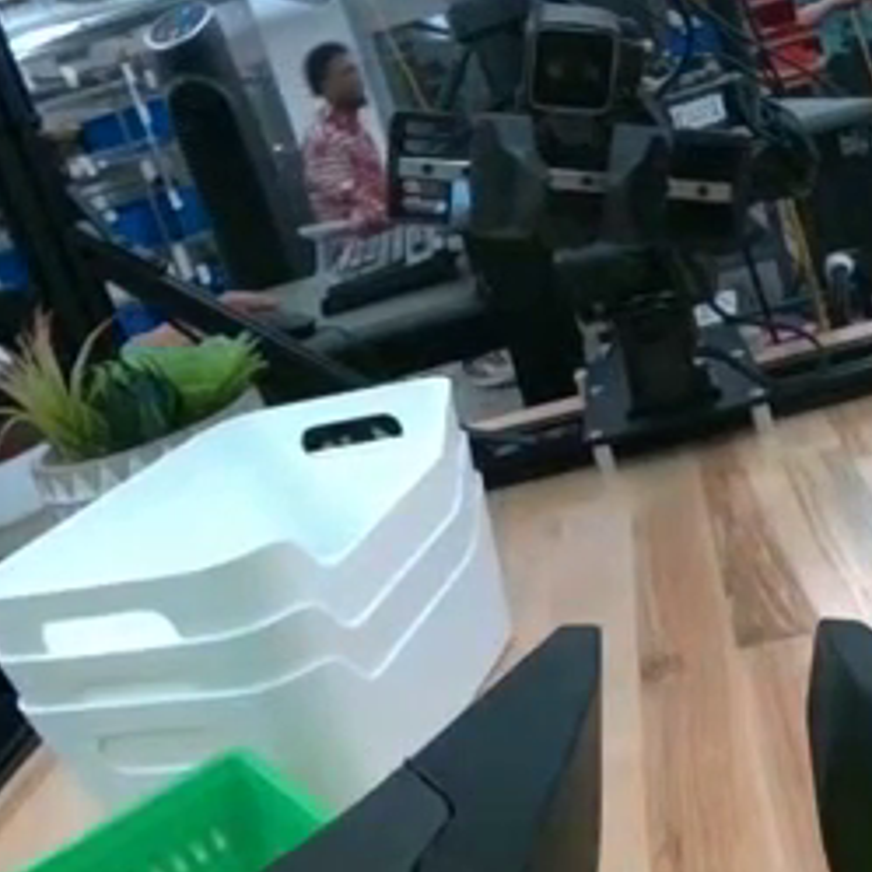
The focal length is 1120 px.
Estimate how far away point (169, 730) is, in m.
0.44
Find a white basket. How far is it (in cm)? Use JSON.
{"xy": [351, 716], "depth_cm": 43.9}
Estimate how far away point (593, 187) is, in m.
0.60
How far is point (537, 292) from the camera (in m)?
1.19
